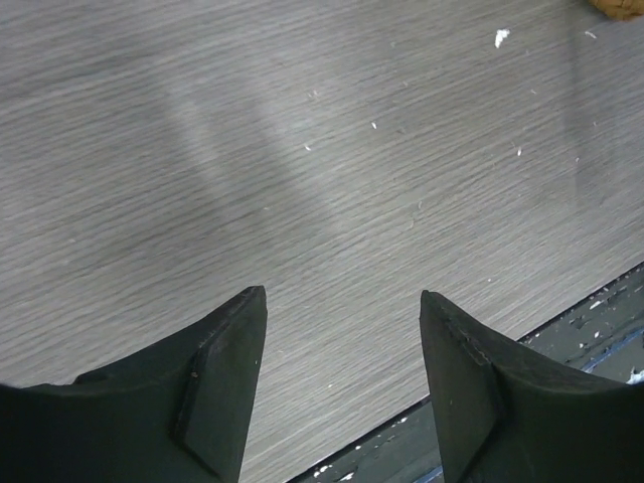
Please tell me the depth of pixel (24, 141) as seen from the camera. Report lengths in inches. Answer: 6.3 inches
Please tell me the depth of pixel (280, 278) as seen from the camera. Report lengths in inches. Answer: 8.3 inches
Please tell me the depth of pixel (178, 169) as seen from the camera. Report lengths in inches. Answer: 7.1 inches
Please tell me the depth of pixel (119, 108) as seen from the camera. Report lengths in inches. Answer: 6.5 inches
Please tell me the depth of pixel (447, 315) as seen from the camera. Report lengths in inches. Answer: 4.4 inches
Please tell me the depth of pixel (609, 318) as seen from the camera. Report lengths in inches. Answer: 12.7 inches
